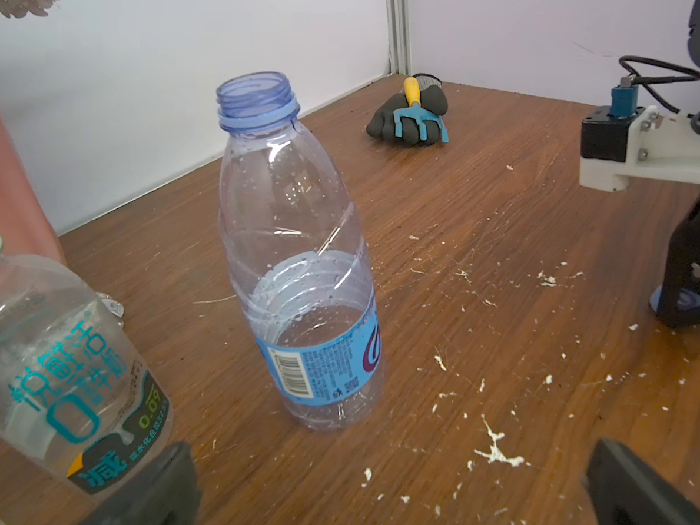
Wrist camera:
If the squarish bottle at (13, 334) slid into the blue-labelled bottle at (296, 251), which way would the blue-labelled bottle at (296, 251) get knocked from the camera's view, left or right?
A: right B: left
A
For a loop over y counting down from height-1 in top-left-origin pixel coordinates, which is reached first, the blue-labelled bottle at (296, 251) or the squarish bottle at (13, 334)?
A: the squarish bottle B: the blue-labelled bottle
A
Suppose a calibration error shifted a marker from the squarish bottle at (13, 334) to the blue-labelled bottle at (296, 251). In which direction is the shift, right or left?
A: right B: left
A
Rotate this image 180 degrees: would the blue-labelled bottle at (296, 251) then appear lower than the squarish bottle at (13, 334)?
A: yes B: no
A
